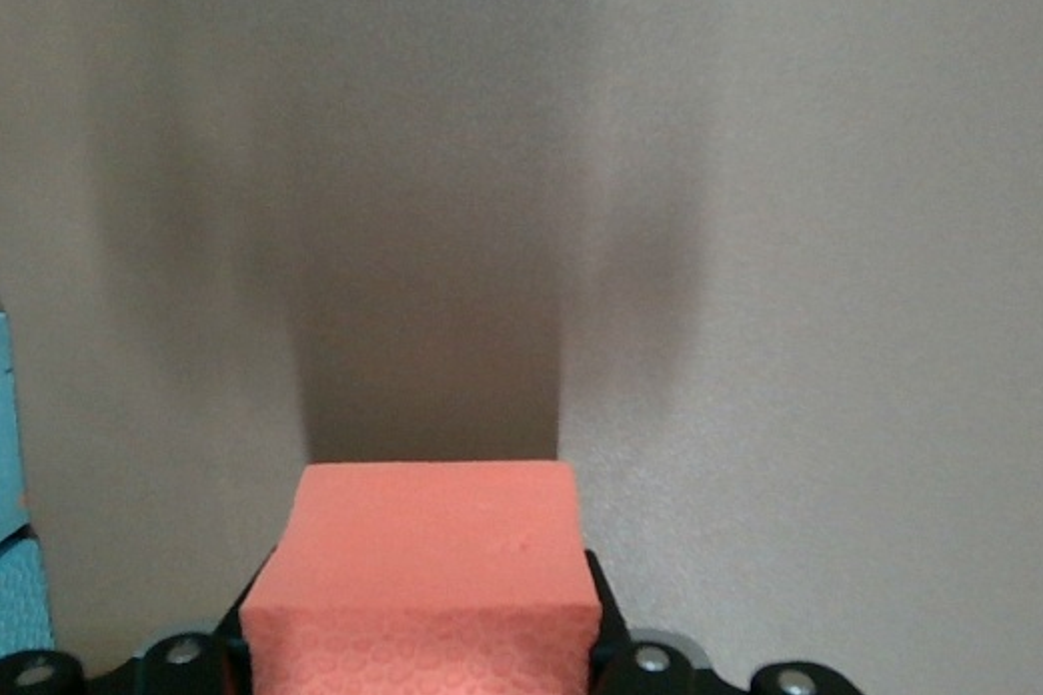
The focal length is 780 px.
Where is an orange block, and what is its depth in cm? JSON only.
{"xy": [419, 615], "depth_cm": 12.2}
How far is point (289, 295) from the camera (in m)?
0.191
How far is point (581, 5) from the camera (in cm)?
17.3
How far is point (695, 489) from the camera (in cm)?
19.4
